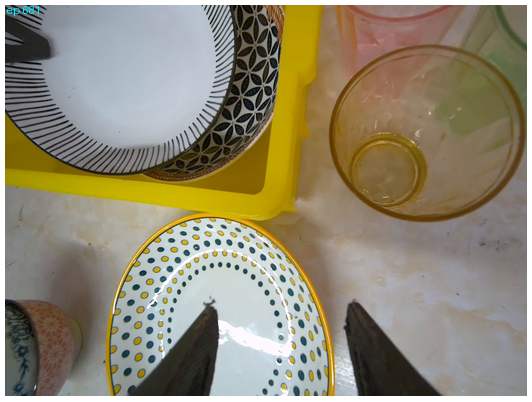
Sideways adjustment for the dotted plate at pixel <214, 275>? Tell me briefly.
Around 6.4 cm to the left.

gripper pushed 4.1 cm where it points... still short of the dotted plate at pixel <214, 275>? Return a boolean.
true

